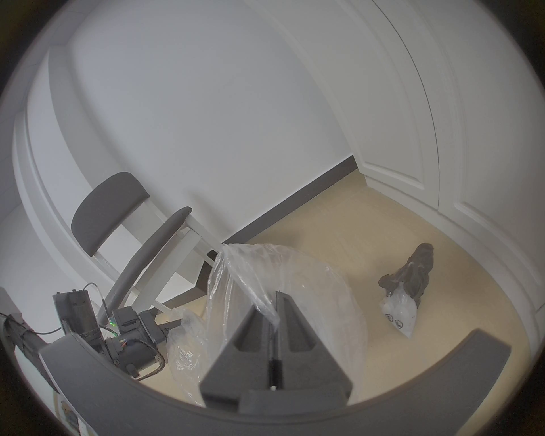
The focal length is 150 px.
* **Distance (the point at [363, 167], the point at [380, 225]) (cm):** 25.7
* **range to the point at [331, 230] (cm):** 59.7
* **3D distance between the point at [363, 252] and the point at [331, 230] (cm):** 18.2
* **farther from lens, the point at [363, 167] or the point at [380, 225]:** point at [363, 167]
